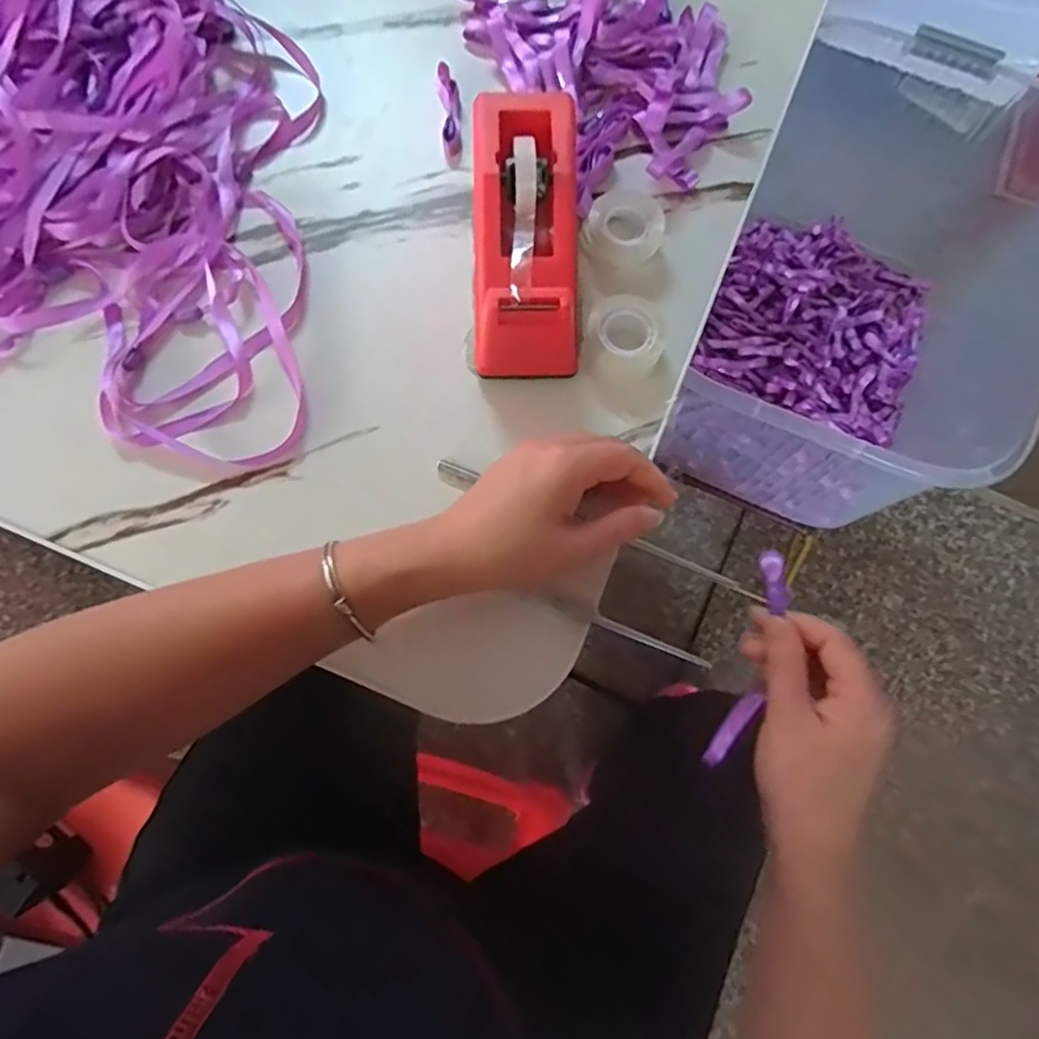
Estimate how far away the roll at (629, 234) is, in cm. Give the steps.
Edge pixels: (622, 188), (622, 270)
Actual span ≈ 5.2 cm
Apparent span = 270 − 188 = 82 px
Focal length ≈ 640 px
Depth = focal length × actual span ÷ apparent span = 640 × 5.2 ÷ 82 = 40.6 cm
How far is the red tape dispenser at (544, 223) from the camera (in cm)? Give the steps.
Edge pixels: (524, 93), (524, 379)
Actual span ≈ 16.8 cm
Apparent span = 379 − 93 = 286 px
Depth = focal length × actual span ÷ apparent span = 640 × 16.8 ÷ 286 = 37.6 cm
